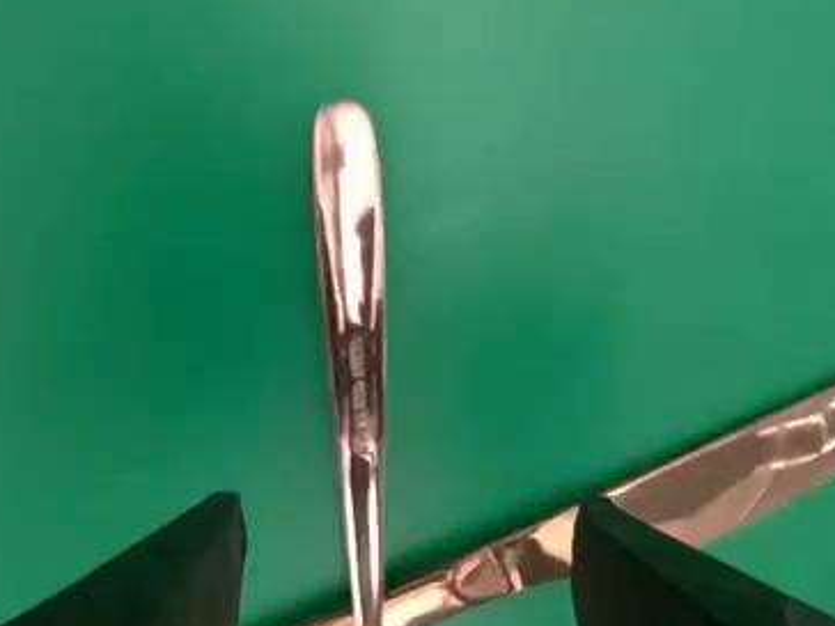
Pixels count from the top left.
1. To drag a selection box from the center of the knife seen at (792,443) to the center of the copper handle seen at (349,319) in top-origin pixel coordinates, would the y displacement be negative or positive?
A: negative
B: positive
A: negative
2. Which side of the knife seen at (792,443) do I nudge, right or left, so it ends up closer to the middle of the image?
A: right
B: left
A: right
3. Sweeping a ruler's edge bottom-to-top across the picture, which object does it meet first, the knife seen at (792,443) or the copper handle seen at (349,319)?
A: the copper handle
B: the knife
B: the knife
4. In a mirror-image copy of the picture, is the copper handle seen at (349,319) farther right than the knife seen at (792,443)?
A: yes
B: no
A: yes
